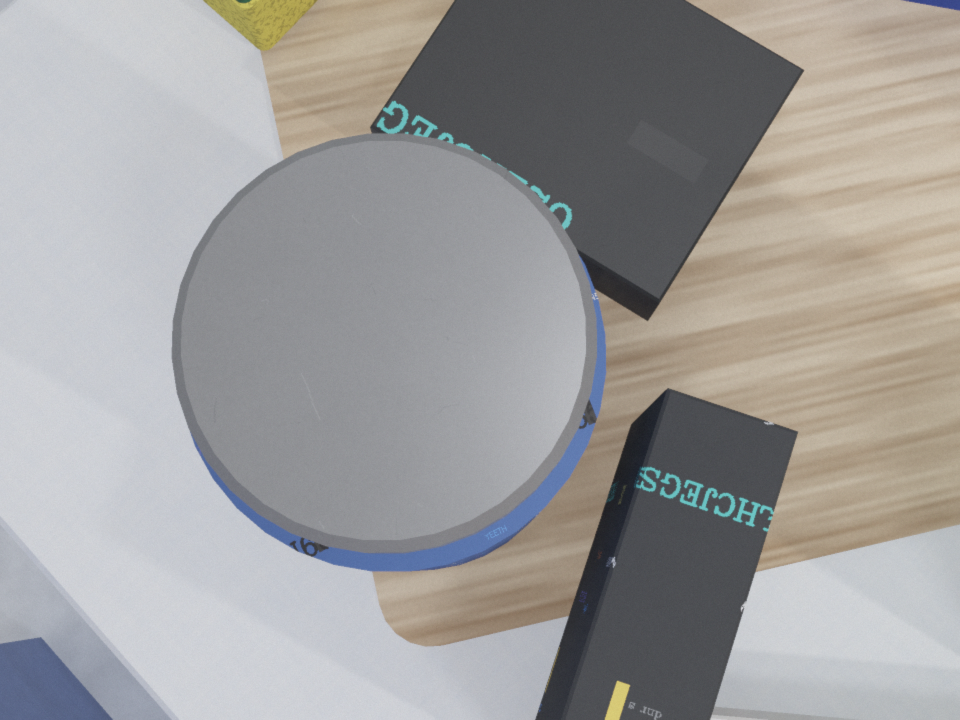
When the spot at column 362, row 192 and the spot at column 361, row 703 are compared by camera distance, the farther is the spot at column 361, row 703.
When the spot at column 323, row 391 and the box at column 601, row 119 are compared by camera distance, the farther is the box at column 601, row 119.
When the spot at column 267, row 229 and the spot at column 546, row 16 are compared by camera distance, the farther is the spot at column 546, row 16.
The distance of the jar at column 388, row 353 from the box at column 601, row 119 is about 145 mm.
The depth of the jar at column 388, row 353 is 221 mm.
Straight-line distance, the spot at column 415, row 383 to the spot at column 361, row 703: 157 mm.
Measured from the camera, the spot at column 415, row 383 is 221 mm away.
